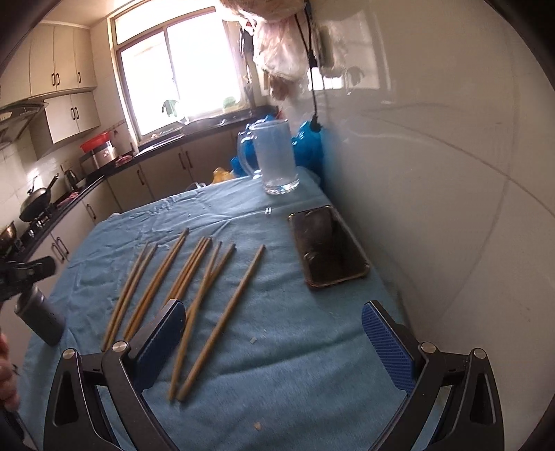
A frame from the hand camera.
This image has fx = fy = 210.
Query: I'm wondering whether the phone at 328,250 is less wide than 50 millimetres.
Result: nope
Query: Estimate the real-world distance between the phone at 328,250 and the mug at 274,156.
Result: 239 millimetres
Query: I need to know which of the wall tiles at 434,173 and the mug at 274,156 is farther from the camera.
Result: the mug
